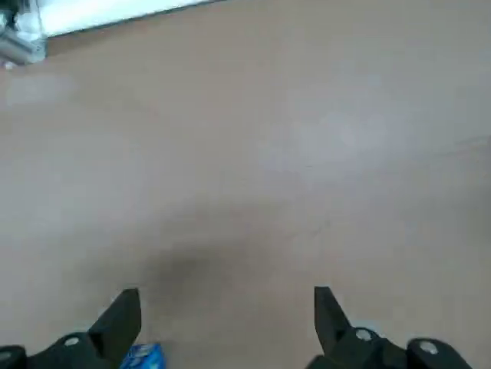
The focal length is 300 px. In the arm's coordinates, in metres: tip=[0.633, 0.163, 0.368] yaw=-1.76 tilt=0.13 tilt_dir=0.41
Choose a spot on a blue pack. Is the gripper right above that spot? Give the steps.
Blue pack: at (143, 357)
Where the gripper would land: (257, 215)
Error right in the picture ~ -0.190 m
Error up in the picture ~ -0.232 m
Picture right, in the arm's axes = (cos(yaw), sin(yaw)) = (cos(-1.76), sin(-1.76)) = (-0.188, -0.982)
Picture up, in the arm's axes = (-sin(yaw), cos(yaw)) = (0.982, -0.188)
Move = error right * picture right + error up * picture up = -0.190 * (-0.188, -0.982) + (-0.232) * (0.982, -0.188) = (-0.192, 0.230) m
New position = tip + move = (0.633, 0.163) + (-0.192, 0.230) = (0.441, 0.393) m
Distance to move = sqrt((-0.192)**2 + 0.230**2) = 0.300 m
Lined up (within 0.02 m)? 0.300 >= 0.02, so no
